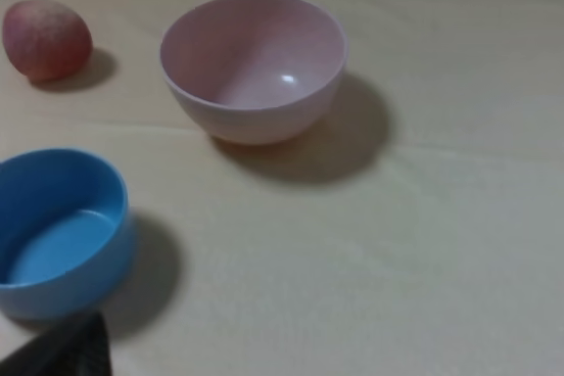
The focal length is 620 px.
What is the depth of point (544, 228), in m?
0.46
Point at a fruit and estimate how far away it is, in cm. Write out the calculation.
Pixel: (46, 38)
Endpoints: (37, 0), (57, 80)
Size in pixels = sqrt((57 - 37)^2 + (80 - 0)^2) = 82 px
True size: about 6.9 cm
Distance from the camera = focal length * true size / size in pixels = 620 * 6.9 / 82 = 52.2 cm
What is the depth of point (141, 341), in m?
0.41
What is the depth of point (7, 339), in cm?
40.7
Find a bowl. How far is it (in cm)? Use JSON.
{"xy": [252, 66], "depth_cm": 56.5}
